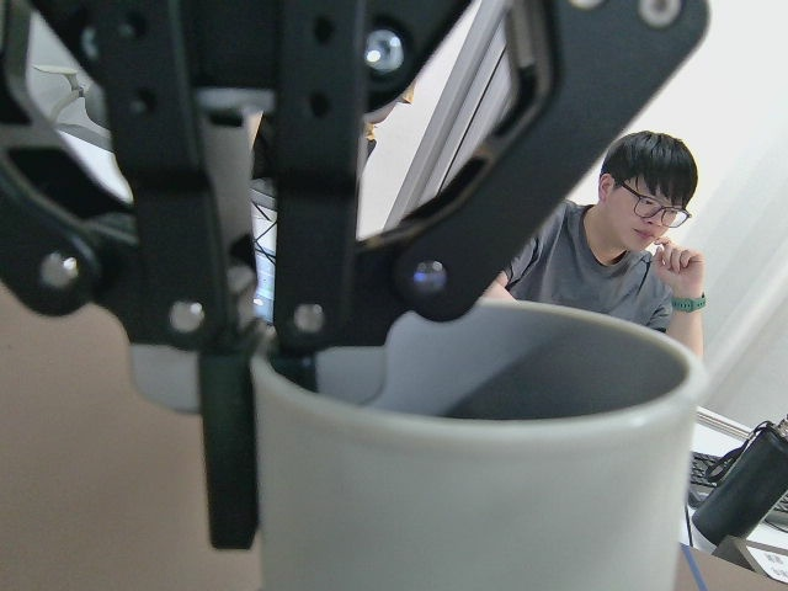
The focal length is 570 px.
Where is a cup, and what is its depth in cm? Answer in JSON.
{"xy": [501, 448], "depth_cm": 8.1}
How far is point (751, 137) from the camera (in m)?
2.249
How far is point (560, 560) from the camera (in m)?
0.090
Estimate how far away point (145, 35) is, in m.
0.082
